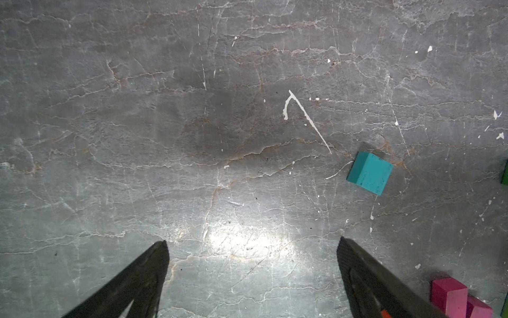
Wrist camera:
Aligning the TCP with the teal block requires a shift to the right.
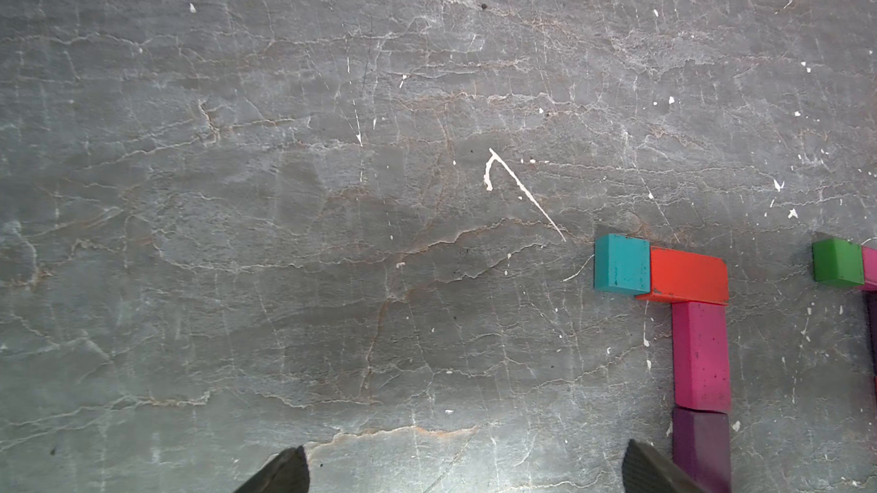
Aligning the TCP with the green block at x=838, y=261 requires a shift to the right.
